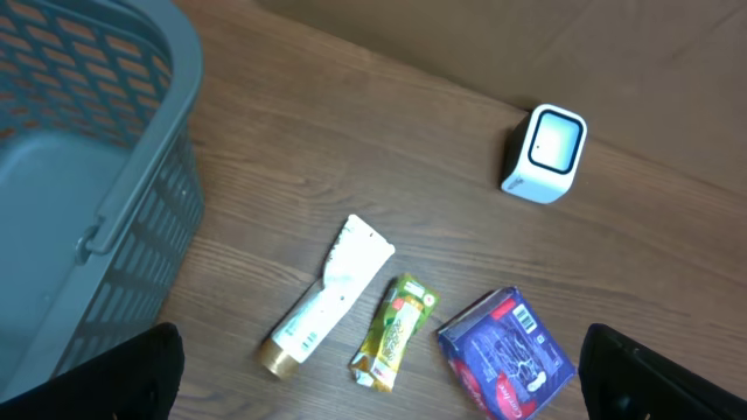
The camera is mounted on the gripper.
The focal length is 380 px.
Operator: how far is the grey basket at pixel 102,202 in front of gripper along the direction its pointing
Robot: Roughly 117 millimetres ahead of the tips.
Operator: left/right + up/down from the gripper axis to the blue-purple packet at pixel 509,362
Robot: Move the gripper 160 millimetres right and 288 millimetres down.
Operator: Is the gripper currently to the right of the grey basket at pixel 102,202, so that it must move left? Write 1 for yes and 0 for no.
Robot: 1
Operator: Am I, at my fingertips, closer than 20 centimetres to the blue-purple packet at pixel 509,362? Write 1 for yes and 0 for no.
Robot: 0
